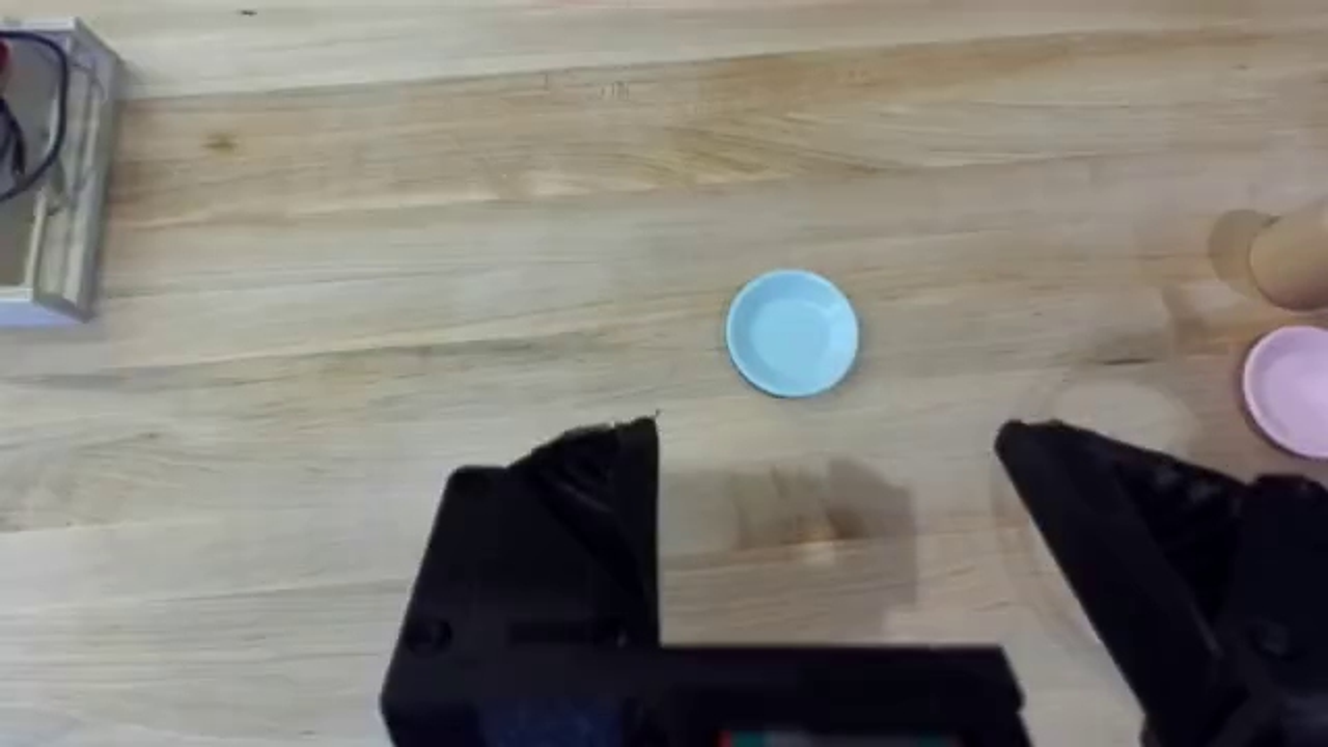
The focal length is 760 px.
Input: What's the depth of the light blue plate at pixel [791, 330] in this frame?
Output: Estimated at 46.4 cm.
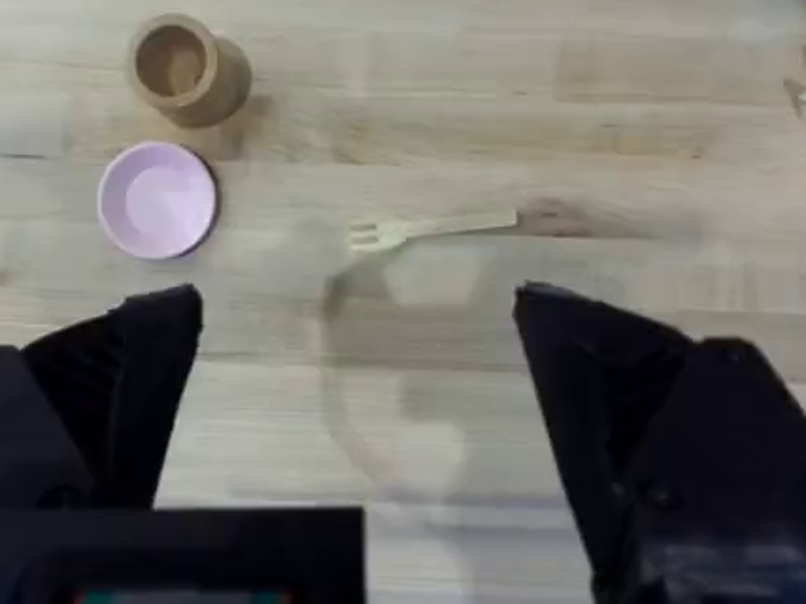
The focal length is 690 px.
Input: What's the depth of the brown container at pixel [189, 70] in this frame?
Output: Estimated at 43.9 cm.
